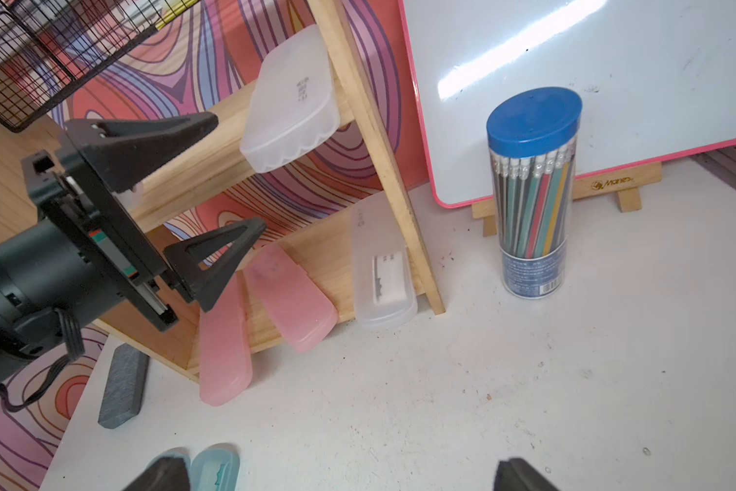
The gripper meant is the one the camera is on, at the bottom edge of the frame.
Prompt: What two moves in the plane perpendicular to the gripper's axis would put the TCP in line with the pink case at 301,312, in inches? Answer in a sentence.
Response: Go 2.5 inches to the left and 5.2 inches down.

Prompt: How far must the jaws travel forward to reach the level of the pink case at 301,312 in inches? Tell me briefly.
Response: Roughly 12.6 inches ahead of the tips.

